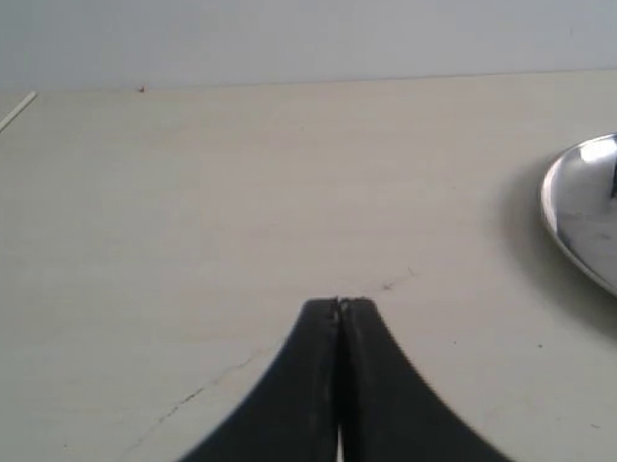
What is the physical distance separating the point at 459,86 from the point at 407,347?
378mm

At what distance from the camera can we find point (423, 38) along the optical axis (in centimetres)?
64.2

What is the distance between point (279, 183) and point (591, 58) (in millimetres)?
392

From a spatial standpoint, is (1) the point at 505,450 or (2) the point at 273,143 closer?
(1) the point at 505,450

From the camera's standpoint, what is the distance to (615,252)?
40.6cm

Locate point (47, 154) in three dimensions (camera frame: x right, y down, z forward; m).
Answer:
(-0.248, -0.074, 0.588)

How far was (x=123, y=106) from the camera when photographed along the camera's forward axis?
2.180ft

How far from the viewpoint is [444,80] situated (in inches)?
25.99

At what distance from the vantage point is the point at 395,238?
1.440 feet

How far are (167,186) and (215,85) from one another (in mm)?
211

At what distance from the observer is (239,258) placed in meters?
0.437

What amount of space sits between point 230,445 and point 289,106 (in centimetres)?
58.4

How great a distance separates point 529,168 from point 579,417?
24.2 cm

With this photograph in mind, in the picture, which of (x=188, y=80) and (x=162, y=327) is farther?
(x=188, y=80)

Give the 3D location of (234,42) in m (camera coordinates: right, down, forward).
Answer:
(-0.082, -0.207, 0.656)

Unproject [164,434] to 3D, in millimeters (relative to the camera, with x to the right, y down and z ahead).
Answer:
(-74, 104, 328)

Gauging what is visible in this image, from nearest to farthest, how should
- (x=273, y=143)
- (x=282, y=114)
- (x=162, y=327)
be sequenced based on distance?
1. (x=162, y=327)
2. (x=273, y=143)
3. (x=282, y=114)

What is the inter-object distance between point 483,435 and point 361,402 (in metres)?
0.253

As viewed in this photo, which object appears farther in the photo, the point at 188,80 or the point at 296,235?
the point at 188,80

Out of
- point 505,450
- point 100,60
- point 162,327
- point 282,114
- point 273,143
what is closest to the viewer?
point 505,450

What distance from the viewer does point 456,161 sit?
51.9 cm

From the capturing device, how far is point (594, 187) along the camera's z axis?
463mm

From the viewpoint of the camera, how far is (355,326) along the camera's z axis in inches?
4.07
